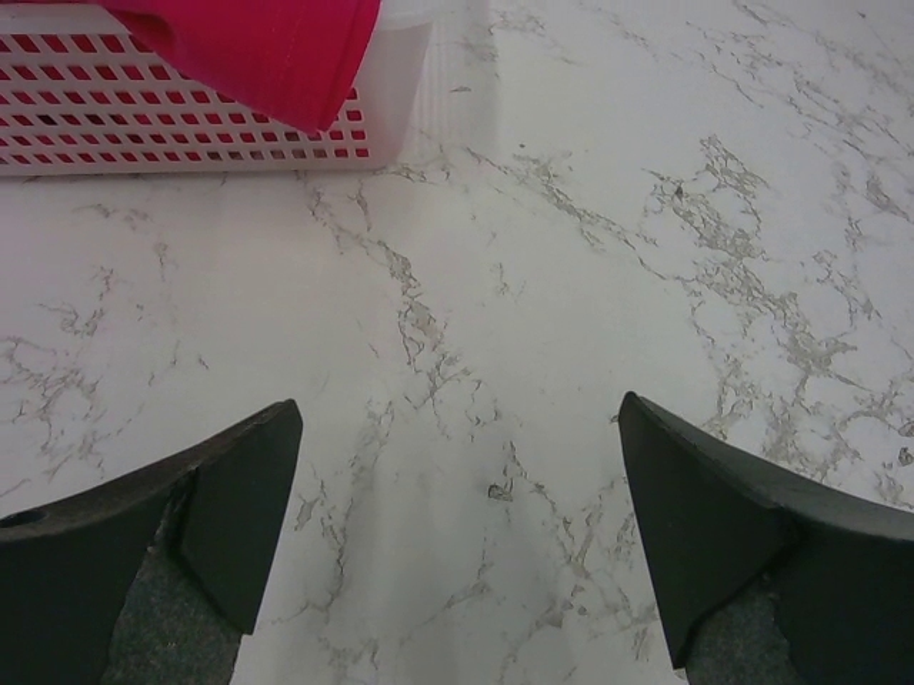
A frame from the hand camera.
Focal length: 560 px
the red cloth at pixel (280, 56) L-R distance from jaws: 0.056 m left
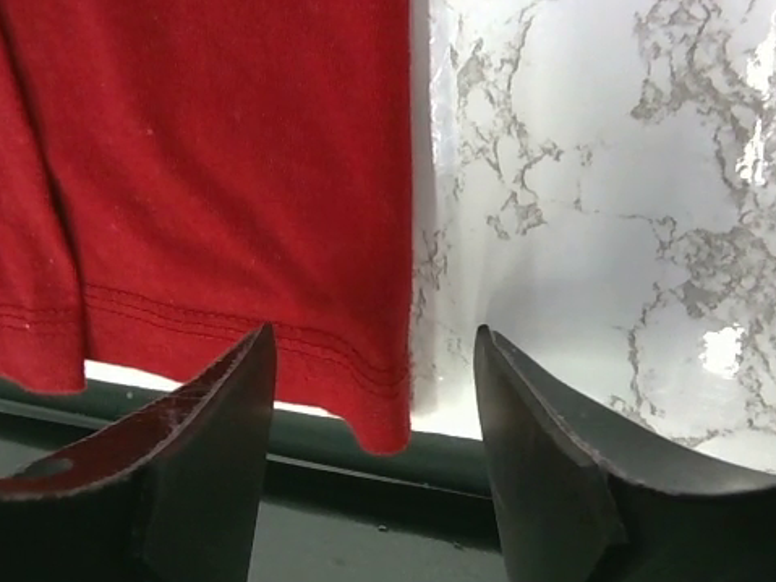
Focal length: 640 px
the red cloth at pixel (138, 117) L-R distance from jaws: 0.060 m left
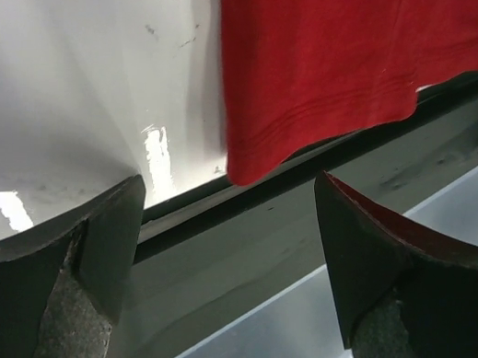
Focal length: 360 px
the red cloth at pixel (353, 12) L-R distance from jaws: 0.054 m right
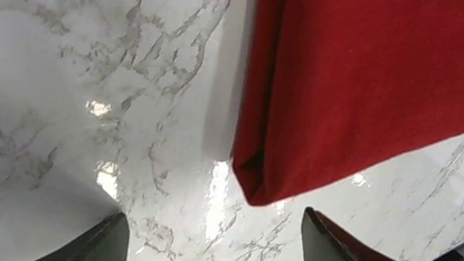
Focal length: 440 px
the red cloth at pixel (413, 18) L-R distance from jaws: 0.068 m right
